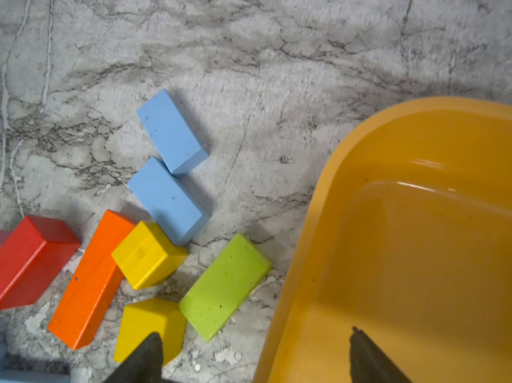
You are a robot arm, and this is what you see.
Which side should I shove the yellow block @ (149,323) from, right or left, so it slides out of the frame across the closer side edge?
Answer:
Right.
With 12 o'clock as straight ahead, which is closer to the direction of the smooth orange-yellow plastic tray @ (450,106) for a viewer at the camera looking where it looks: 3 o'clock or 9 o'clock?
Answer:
3 o'clock.
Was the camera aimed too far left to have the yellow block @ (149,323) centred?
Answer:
No.
